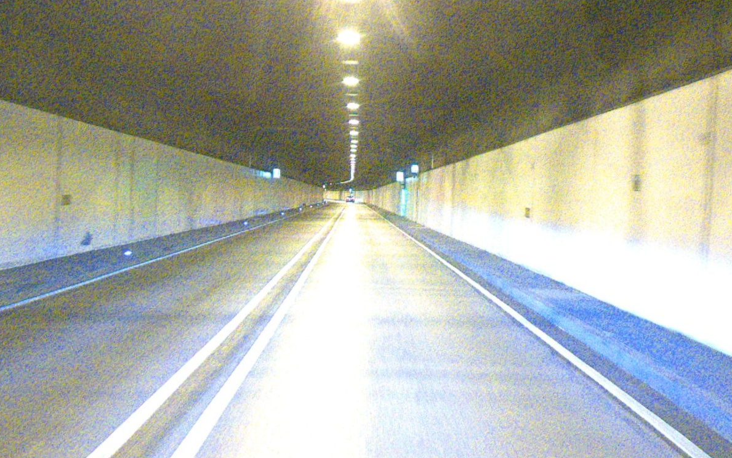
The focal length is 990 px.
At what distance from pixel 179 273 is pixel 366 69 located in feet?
35.6

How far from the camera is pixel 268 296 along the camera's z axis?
15239 mm

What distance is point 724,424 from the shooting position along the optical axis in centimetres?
675

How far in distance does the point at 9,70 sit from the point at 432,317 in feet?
28.5

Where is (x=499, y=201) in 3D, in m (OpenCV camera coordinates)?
(3.43, -0.69, 25.38)

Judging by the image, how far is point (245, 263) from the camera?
2236 centimetres

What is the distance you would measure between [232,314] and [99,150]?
10.9 m

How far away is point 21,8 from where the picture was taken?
17.2 m

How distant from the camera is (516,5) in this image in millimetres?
18301

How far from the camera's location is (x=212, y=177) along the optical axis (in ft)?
135

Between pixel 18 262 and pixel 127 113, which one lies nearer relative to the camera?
pixel 18 262

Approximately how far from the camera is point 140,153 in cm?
2721

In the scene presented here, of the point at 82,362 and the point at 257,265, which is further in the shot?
the point at 257,265

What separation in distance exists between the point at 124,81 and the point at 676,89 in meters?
16.9

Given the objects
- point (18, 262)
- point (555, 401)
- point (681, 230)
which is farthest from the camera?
point (18, 262)

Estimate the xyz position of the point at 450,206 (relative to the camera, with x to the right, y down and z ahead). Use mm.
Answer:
(3231, -834, 37865)

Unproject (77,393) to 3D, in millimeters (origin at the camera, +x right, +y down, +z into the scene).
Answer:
(-2207, 1198, 7728)

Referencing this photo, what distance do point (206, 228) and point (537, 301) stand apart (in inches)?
1026

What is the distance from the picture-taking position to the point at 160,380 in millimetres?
8407

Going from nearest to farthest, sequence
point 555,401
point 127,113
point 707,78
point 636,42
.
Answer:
point 555,401
point 707,78
point 636,42
point 127,113

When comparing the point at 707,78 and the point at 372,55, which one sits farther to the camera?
the point at 372,55

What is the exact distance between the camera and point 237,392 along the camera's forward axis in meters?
7.87

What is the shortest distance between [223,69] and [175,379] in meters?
21.1
